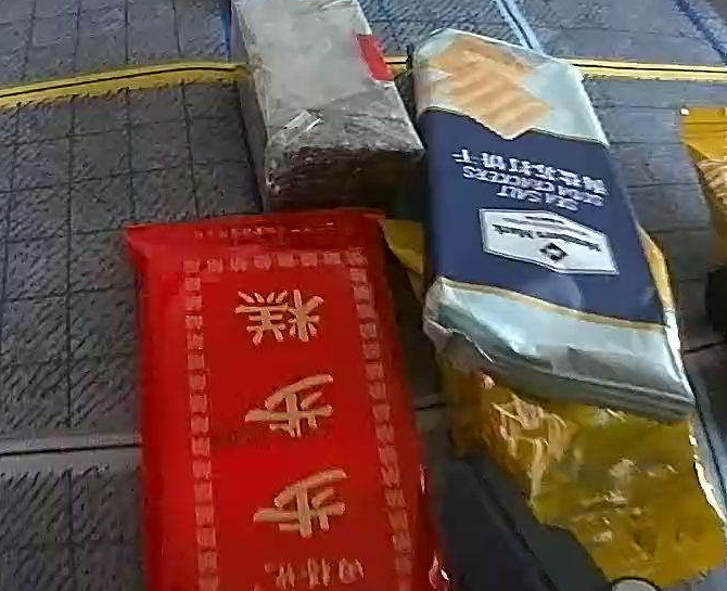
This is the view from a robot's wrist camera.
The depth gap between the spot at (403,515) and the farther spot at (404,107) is 3.4 centimeters.
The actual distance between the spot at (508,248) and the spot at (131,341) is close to 8.3 centimeters.
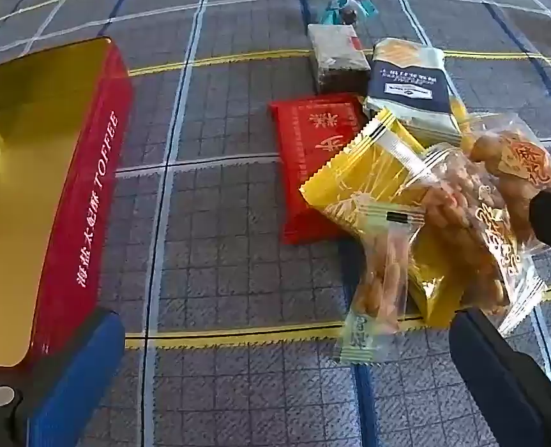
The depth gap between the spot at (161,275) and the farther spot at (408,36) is 10.3 centimeters.
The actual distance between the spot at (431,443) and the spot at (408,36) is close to 31.3 centimeters.
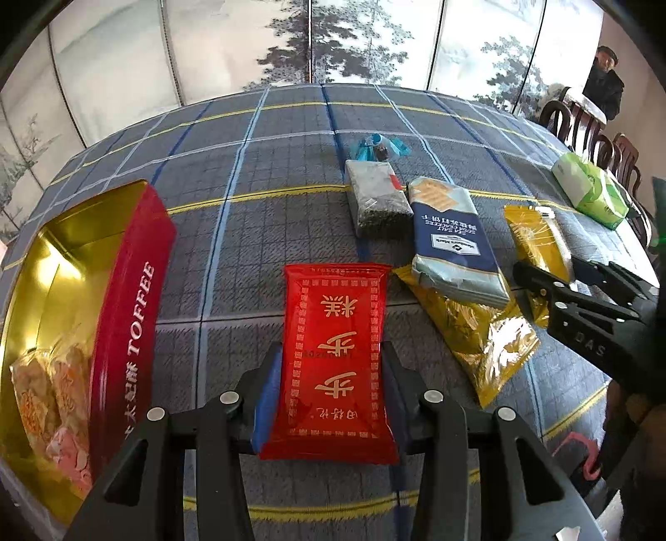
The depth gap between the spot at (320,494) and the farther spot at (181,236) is 8.1 centimeters.
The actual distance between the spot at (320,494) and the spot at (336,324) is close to 8.8 centimeters.
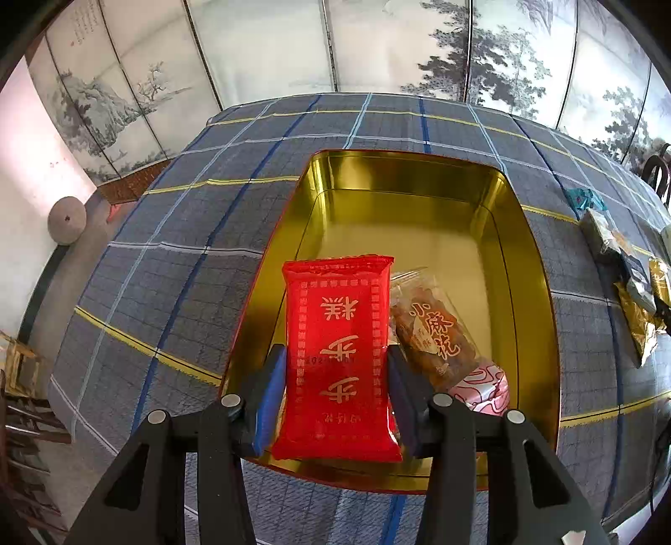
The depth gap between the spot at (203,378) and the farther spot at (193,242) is 7.6 centimeters.
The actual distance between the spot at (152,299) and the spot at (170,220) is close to 11.4 centimeters.
